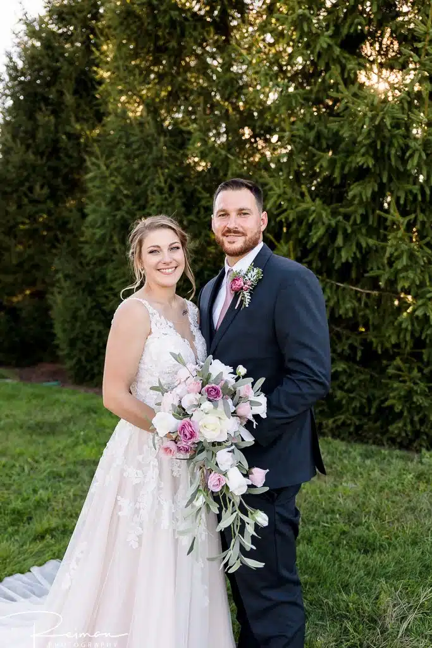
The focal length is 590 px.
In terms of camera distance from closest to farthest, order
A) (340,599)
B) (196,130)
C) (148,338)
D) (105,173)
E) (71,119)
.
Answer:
(148,338)
(340,599)
(196,130)
(105,173)
(71,119)

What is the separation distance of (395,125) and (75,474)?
4432mm

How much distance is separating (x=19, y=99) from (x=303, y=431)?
1018cm

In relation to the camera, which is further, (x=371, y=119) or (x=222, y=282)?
(x=371, y=119)

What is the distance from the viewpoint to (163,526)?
2.79 m

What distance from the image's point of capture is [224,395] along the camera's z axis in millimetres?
2303

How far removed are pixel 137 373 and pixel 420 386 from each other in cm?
378

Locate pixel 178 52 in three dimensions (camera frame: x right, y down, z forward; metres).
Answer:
(-0.51, -3.67, 7.95)

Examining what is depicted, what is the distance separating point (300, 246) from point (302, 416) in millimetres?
3994

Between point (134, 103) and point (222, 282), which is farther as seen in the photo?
point (134, 103)

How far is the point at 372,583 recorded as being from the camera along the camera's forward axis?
3580 mm

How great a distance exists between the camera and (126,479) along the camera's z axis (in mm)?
2928

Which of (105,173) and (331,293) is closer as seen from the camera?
(331,293)

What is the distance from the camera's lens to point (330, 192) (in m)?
6.21

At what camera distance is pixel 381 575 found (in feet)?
12.0

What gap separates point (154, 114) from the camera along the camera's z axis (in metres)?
8.15

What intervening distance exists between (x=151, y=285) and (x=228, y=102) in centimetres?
488

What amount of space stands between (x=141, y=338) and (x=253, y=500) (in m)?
0.93

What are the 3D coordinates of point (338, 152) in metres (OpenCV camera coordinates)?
(1.21, -1.69, 5.81)

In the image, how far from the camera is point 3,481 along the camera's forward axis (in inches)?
216

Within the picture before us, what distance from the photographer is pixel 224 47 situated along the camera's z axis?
7.48 metres

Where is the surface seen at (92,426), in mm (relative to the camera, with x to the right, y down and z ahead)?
(-1524, 1263, 7277)

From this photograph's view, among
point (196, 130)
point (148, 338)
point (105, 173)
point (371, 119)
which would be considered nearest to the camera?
point (148, 338)
